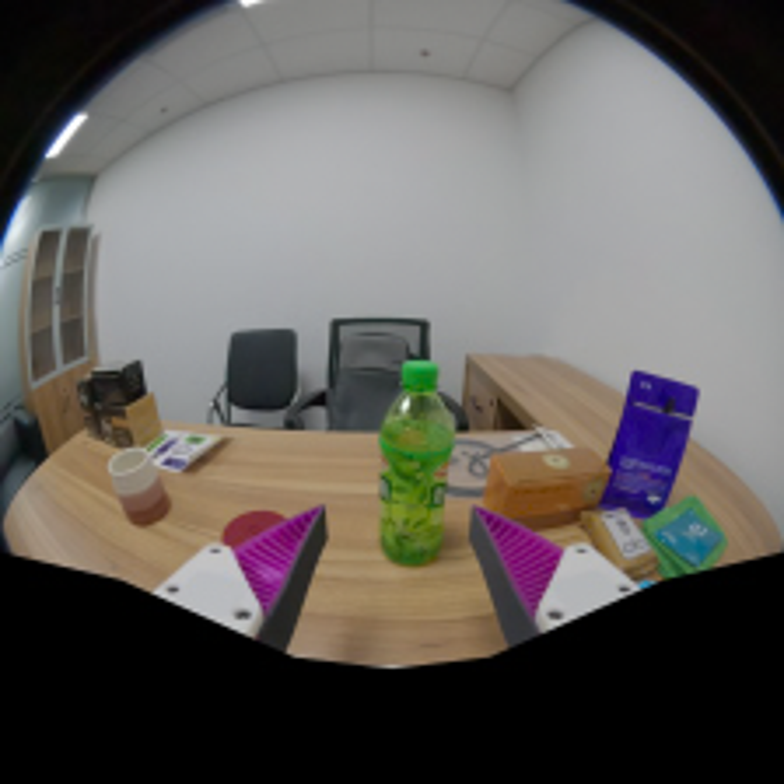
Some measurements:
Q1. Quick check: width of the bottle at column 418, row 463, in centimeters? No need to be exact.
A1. 5cm.

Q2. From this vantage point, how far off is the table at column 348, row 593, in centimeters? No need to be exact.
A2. 27cm.

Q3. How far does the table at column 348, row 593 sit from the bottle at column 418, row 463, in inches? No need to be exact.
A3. 7in.

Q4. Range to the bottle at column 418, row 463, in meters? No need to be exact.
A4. 0.24m.

